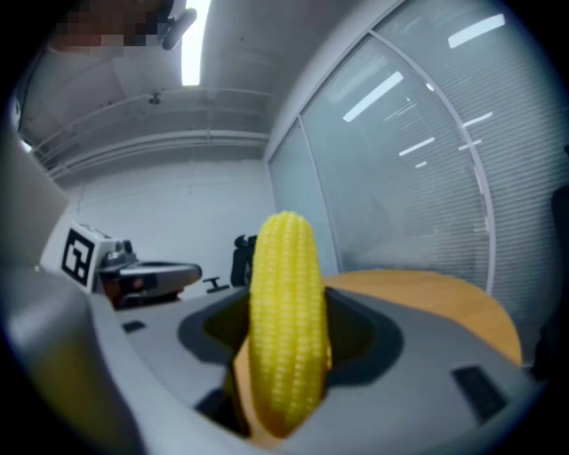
estimated depth of pixel (242, 133): 1.78m
pixel (212, 162) ↔ the corn cob @ (285, 329) distance: 2.60m
nearer item, pixel (339, 157) vs pixel (375, 184): pixel (375, 184)
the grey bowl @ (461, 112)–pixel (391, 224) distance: no grey bowl in view
